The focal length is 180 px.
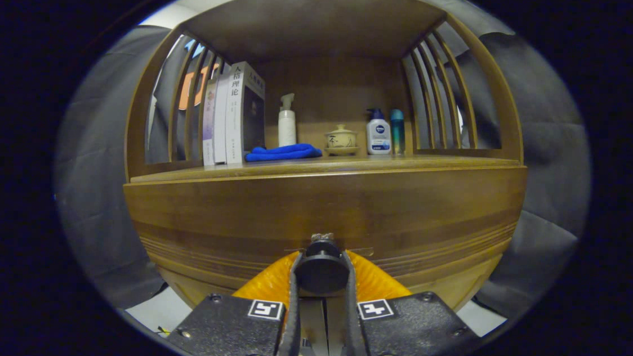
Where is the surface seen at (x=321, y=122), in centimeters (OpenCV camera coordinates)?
(1.3, -17.4, 47.5)

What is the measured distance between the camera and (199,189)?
156mm

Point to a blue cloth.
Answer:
(283, 152)

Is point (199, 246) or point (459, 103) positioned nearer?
point (199, 246)

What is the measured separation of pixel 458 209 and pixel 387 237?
8.5 cm

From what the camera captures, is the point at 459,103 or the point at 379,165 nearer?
the point at 379,165

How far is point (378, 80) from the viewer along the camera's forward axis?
44.3 cm

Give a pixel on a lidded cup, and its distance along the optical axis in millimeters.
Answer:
[340, 139], 407 millimeters

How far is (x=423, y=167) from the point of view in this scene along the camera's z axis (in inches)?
5.67

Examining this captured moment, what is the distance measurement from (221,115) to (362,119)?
1.181 ft

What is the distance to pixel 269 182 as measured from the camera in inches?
5.93

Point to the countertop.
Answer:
(444, 161)

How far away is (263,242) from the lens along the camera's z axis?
157mm

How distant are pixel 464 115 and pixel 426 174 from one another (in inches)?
9.38

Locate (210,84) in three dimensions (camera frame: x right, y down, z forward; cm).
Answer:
(-25.9, -25.8, 32.2)

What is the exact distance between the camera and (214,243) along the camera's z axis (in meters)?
0.162

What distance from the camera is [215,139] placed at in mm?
346

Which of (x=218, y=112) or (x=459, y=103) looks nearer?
(x=459, y=103)

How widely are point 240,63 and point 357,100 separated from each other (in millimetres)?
335

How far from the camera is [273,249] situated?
0.514 feet
